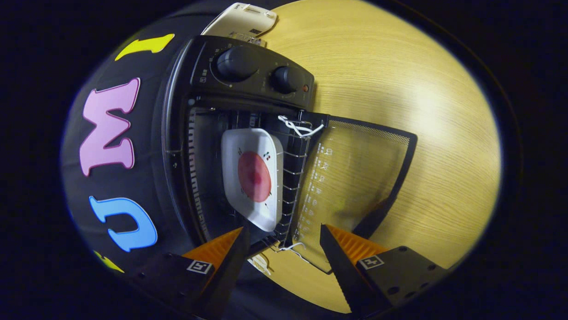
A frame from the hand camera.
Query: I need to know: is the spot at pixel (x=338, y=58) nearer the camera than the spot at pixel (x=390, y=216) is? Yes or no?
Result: no
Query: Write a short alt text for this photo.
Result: A gripper in front of an open black toaster oven holding a white dish.
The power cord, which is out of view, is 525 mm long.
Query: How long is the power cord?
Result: 525 mm
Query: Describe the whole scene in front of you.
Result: A black toaster oven with two knobs sits open on a light wood-grain surface, and a white dish with a red, round shape in it is inside. Two gripper fingers with orange parts reach in from the edge of the view. Beside the oven, colourful letters stand out against a black surface.
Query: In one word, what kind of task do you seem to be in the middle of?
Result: Cooking
